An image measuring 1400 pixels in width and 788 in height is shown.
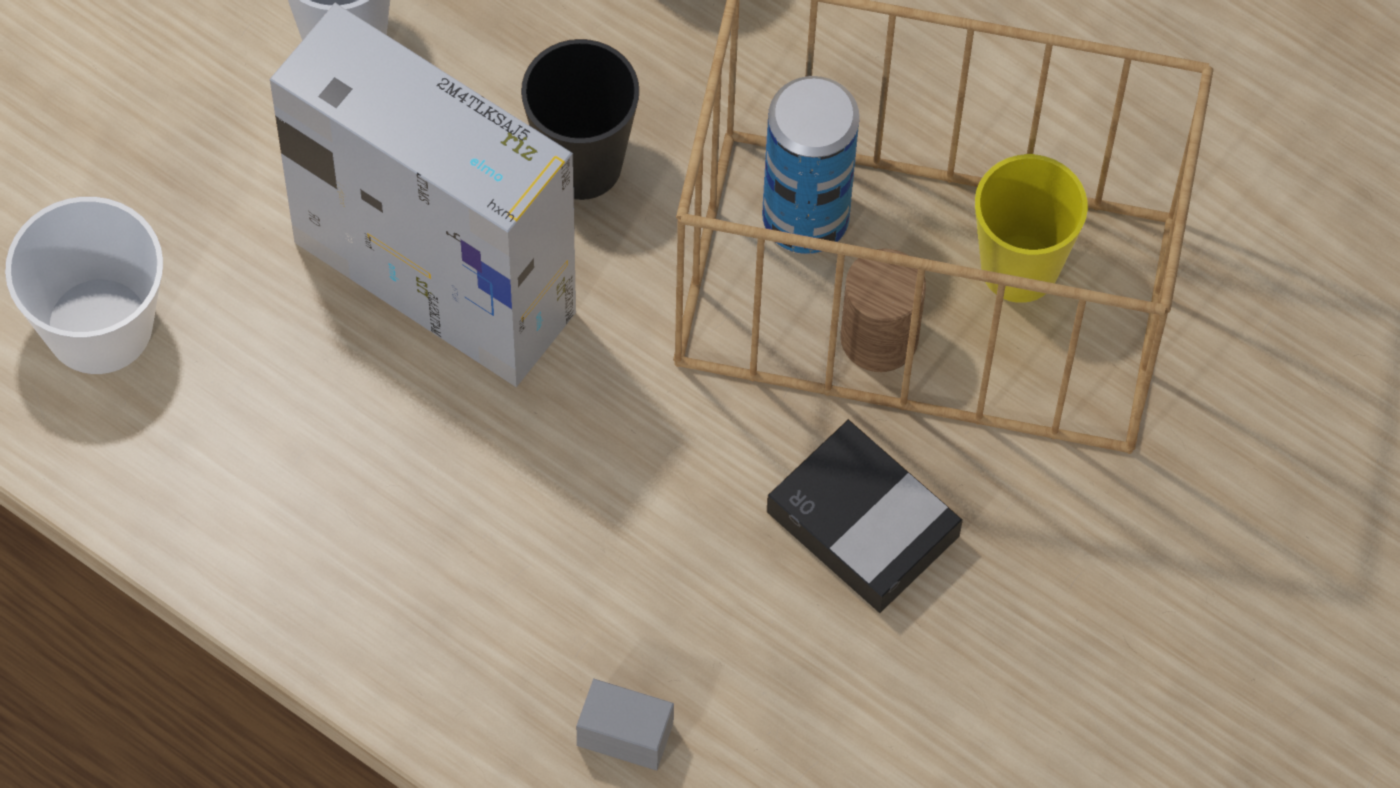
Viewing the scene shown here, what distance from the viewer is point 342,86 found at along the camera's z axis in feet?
8.109

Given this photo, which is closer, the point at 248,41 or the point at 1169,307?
the point at 1169,307

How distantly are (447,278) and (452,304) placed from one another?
3.2 cm

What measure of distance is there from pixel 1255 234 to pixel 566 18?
44.4 cm

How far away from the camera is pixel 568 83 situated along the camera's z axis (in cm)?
264.7

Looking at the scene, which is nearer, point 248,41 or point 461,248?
point 461,248

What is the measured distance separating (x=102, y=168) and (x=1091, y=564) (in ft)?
2.118

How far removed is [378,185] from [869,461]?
13.04 inches

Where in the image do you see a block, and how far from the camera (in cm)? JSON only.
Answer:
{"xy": [625, 724], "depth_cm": 249.7}

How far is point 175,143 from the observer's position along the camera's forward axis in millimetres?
2687

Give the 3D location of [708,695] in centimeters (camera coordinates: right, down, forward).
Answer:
(0.5, 17.4, 254.1)

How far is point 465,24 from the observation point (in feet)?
8.939

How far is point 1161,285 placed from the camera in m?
2.635

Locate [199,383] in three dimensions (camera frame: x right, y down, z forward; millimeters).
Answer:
(-298, -6, 2619)

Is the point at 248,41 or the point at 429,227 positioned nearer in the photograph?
the point at 429,227

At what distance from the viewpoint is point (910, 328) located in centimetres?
252.0

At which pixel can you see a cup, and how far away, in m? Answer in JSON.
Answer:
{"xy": [1028, 220], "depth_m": 2.650}

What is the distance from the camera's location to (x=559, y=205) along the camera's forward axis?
8.173 ft

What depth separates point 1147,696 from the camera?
254.5cm
